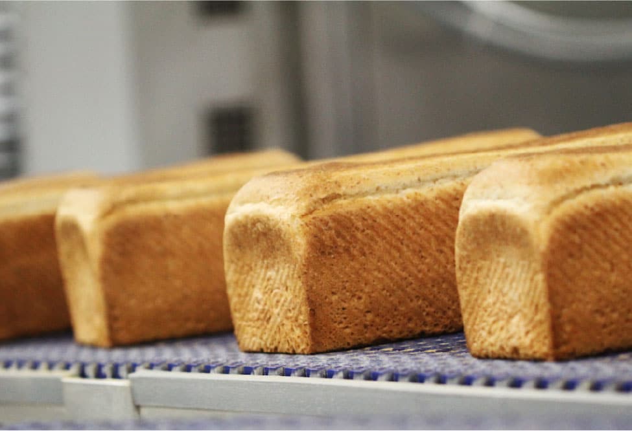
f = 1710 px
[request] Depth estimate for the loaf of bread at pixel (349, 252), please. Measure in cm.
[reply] Close to 110.1 cm.
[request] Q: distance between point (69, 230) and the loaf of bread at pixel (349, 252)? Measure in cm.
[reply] The distance is about 30.1 cm.
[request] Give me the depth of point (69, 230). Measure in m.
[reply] Depth: 1.315 m.
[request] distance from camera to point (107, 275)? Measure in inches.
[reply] Its depth is about 50.2 in.
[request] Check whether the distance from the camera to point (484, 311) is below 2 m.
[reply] Yes.
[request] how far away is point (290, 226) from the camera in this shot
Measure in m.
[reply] Maybe 1.096 m.
